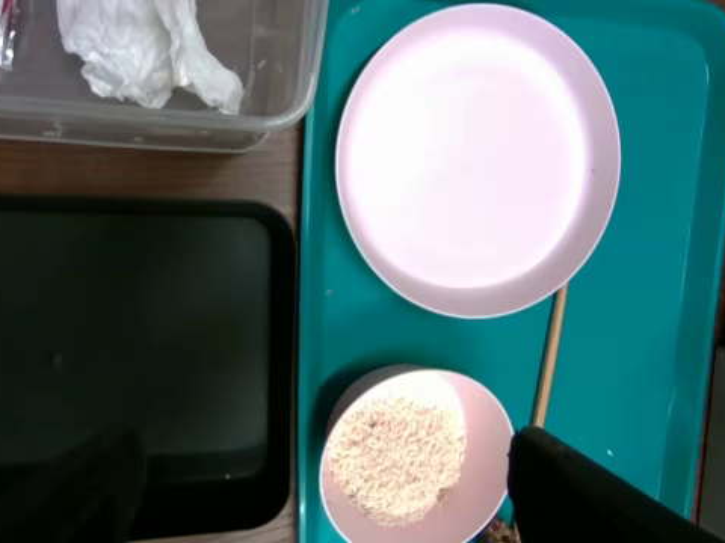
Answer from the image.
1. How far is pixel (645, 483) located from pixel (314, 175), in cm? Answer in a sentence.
The distance from pixel (645, 483) to pixel (314, 175) is 34.7 cm.
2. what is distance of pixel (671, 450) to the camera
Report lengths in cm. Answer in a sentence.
Pixel (671, 450) appears at a camera distance of 38.8 cm.
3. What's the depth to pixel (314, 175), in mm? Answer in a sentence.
The distance from the camera to pixel (314, 175) is 290 mm.
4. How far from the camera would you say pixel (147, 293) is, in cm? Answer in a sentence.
In this image, the depth of pixel (147, 293) is roughly 28.0 cm.
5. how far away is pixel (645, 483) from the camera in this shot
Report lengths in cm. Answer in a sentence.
The camera is separated from pixel (645, 483) by 39.1 cm.
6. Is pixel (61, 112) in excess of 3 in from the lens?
Yep
